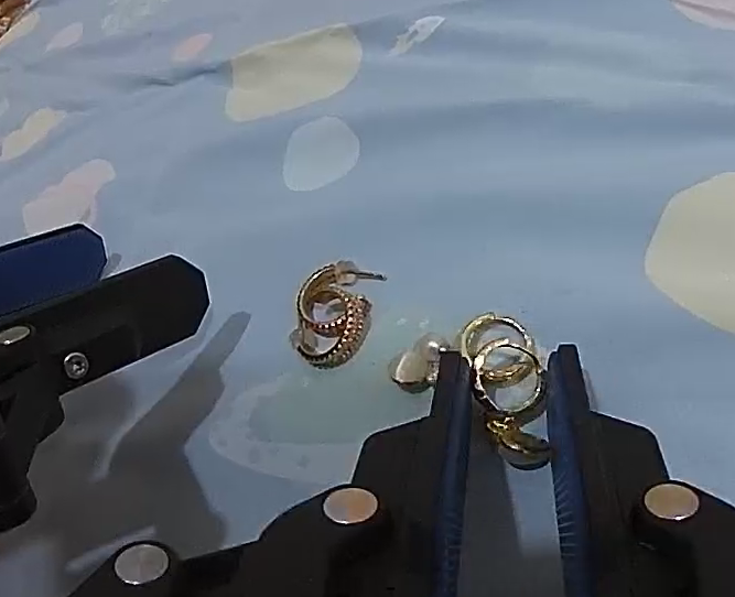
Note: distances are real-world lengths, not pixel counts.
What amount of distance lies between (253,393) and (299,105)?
0.325 ft

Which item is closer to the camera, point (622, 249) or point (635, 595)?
point (635, 595)

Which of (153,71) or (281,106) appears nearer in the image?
(281,106)

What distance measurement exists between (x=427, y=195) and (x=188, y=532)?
0.098 meters

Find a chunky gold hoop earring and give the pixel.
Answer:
(336, 321)

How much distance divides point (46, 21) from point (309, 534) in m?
0.406

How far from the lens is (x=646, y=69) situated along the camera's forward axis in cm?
16.2

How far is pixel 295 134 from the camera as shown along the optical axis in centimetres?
20.1

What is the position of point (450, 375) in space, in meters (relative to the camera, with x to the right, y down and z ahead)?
(0.014, 0.013, 0.114)

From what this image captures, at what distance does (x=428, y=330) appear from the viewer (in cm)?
14.5

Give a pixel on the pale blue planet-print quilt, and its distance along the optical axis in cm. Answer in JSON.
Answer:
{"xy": [727, 128], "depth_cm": 14.2}

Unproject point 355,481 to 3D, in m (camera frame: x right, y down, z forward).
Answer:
(-0.002, 0.025, 0.091)

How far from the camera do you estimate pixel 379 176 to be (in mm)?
177

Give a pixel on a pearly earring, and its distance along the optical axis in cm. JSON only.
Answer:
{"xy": [413, 365], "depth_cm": 14.1}

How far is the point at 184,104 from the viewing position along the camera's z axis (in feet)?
0.786

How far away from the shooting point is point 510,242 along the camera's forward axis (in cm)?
14.9

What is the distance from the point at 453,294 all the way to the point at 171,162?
12.0 centimetres

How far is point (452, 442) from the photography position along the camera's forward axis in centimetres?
9.5

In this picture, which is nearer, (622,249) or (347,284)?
(622,249)

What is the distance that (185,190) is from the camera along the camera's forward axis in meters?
0.209
